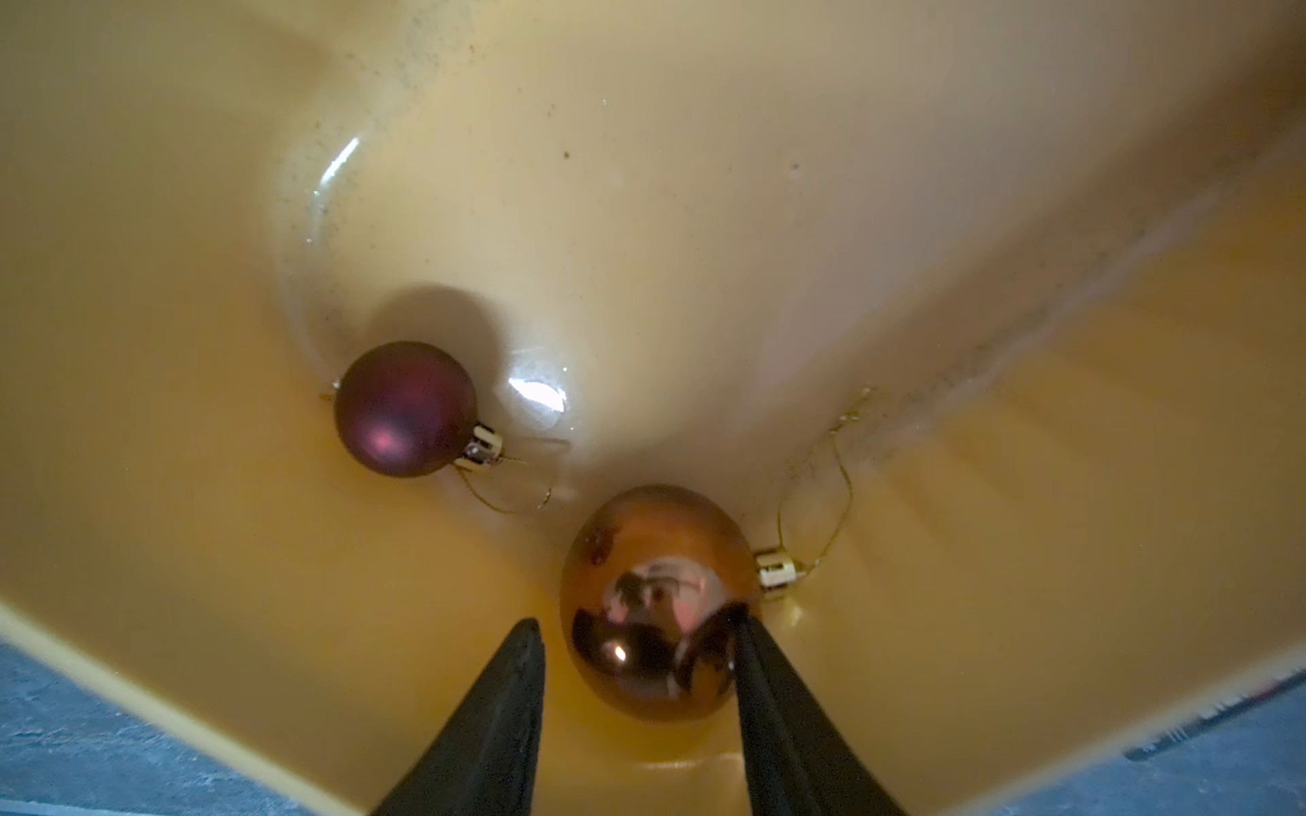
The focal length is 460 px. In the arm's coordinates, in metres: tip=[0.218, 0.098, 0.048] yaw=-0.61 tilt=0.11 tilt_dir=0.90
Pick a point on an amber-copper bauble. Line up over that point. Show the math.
Amber-copper bauble: pixel (660, 576)
Where the gripper would land: (645, 656)
Gap right in the image ≈ 0.004 m
Gap up in the image ≈ 0.016 m
Image right, in the arm's axes = (cos(yaw), sin(yaw)) = (cos(-0.61), sin(-0.61)) = (0.820, -0.573)
Image up, in the arm's axes = (-sin(yaw), cos(yaw)) = (0.573, 0.820)
Move = gap right × image right + gap up × image up = 0.004 × (0.820, -0.573) + 0.016 × (0.573, 0.820) = (0.012, 0.011) m
Target = tip + move = (0.218, 0.098) + (0.012, 0.011) = (0.230, 0.109) m
Distance to move = √(0.012² + 0.011²) = 0.016 m
Lined up already (within 0.02 m)? 0.016 < 0.02, so yes
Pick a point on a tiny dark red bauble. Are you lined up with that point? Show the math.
Tiny dark red bauble: pixel (405, 395)
Where the gripper would land: (645, 656)
Gap right in the image ≈ -0.057 m
Gap up in the image ≈ 0.043 m
Image right, in the arm's axes = (cos(yaw), sin(yaw)) = (cos(-0.61), sin(-0.61)) = (0.820, -0.573)
Image up, in the arm's axes = (-sin(yaw), cos(yaw)) = (0.573, 0.820)
Move = gap right × image right + gap up × image up = -0.057 × (0.820, -0.573) + 0.043 × (0.573, 0.820) = (-0.022, 0.068) m
Target = tip + move = (0.218, 0.098) + (-0.022, 0.068) = (0.196, 0.166) m
Distance to move = √((-0.022)² + 0.068²) = 0.071 m
Lined up (within 0.02 m)? 0.071 ≥ 0.02, so no
